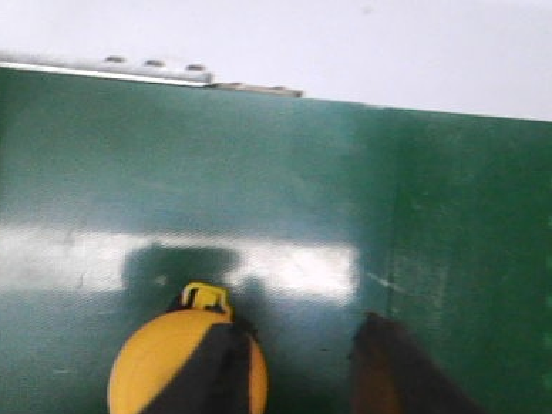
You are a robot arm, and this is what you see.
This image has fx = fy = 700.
### Pixel 434,329 — depth? Tell me briefly.
The distance from the camera to pixel 434,329 is 24.9 cm.

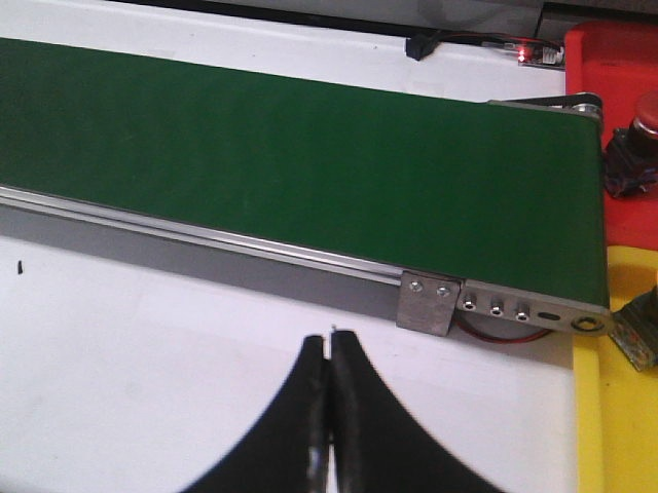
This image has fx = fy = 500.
### Pixel 132,133 — depth? Tell me briefly.
The distance from the camera to pixel 132,133 is 36.3 cm.

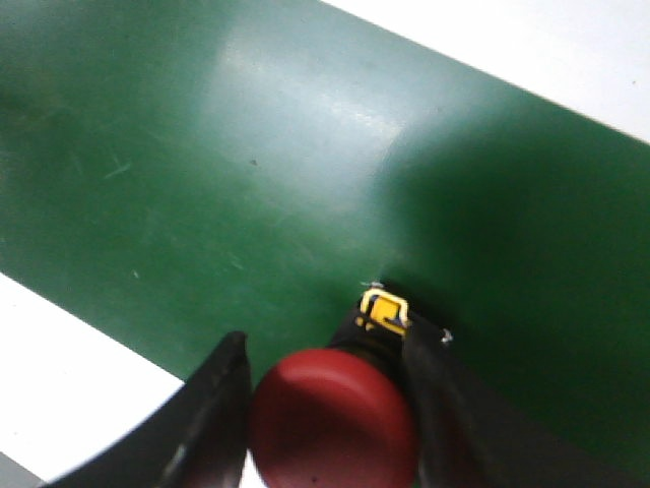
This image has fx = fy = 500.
### The red cap at 330,421 — depth? Tell me briefly.
The distance from the camera to the red cap at 330,421 is 9.4 cm.

